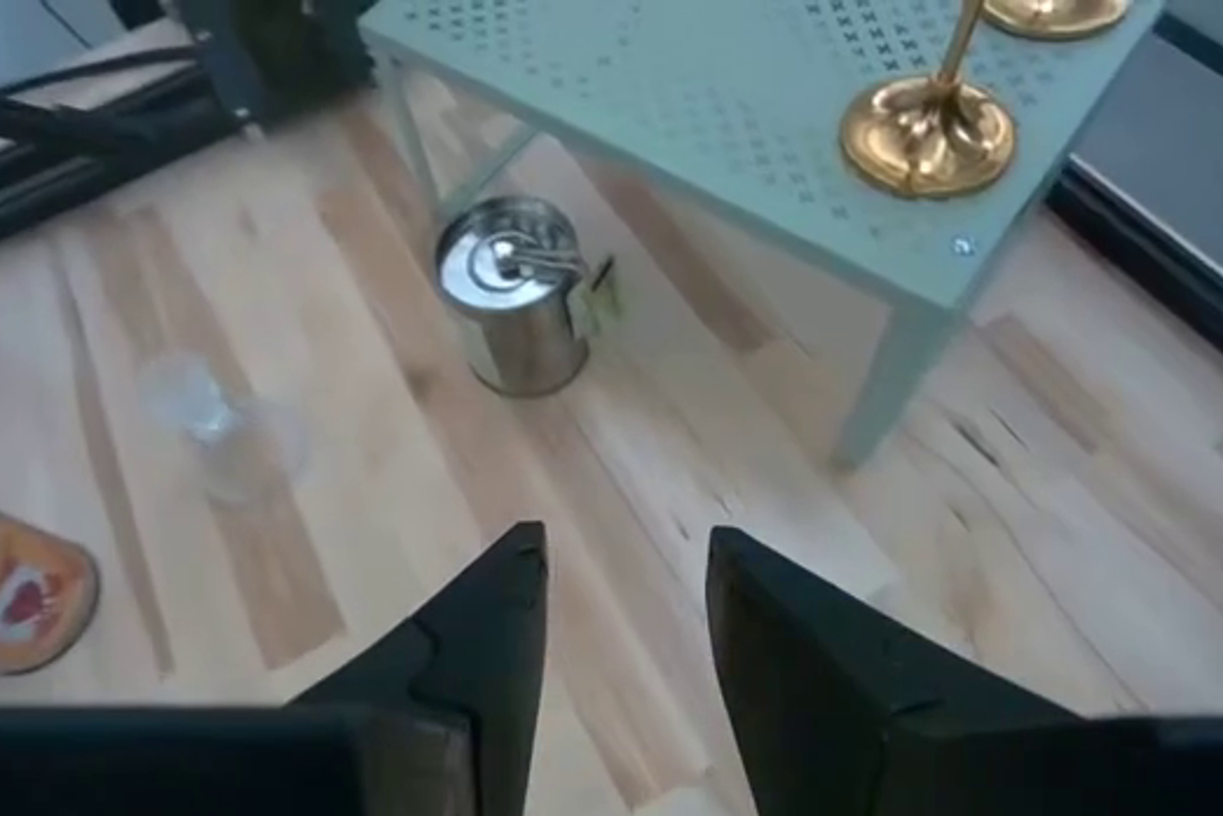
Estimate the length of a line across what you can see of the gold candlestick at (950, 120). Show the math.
Actual size ≈ 5.5 cm
Opposite edges: (911, 77), (999, 174)
Size in pixels = √((999 − 911)² + (174 − 77)²) = 131 px
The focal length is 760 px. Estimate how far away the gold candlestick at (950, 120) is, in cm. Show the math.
Distance = focal length × actual size ÷ size in pixels = 760 × 5.5 ÷ 131 = 31.9 cm
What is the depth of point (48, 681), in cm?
40.8
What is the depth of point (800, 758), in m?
0.074
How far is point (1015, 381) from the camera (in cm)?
42.5
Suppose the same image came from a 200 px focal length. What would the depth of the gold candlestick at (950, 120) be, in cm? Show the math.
Distance = focal length × actual size ÷ size in pixels = 200 × 5.5 ÷ 131 = 8.4 cm
